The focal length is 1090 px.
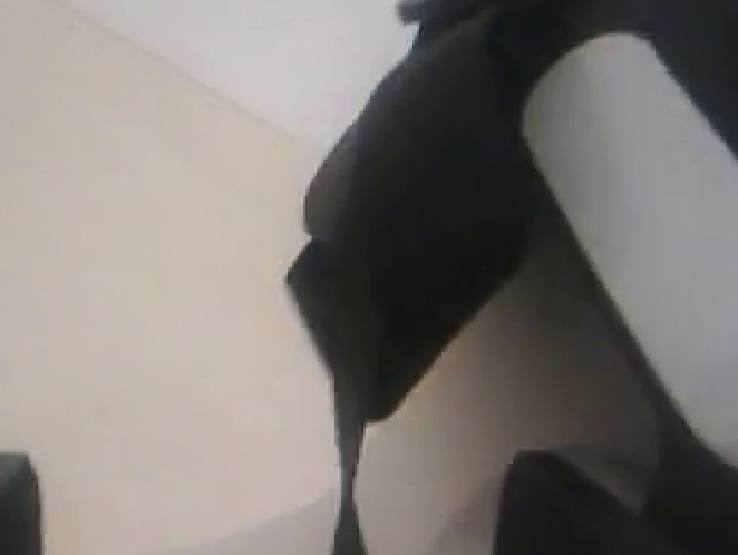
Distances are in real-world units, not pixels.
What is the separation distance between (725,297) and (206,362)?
0.450 metres

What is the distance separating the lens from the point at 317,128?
0.761m

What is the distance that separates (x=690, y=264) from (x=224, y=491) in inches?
16.23

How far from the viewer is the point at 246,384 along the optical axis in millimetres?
567

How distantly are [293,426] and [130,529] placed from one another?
14.0 cm

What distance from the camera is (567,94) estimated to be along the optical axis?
0.140 meters

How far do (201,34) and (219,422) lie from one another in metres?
0.259

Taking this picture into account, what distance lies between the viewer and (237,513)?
508 mm

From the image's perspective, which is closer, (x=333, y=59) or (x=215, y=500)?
(x=215, y=500)

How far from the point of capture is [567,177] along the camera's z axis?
0.448 feet

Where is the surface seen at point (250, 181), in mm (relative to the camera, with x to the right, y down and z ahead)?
(-74, -60, 684)

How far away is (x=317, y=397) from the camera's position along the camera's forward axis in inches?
23.93

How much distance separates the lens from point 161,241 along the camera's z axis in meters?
0.579

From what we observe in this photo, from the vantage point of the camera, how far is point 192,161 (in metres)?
0.647

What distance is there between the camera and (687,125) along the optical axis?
0.129m

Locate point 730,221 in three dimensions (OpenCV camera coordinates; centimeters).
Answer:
(3.9, -0.6, 12.3)

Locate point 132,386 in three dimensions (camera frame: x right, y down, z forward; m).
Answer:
(-0.110, 0.051, 0.502)

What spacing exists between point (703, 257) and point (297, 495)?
44.6cm
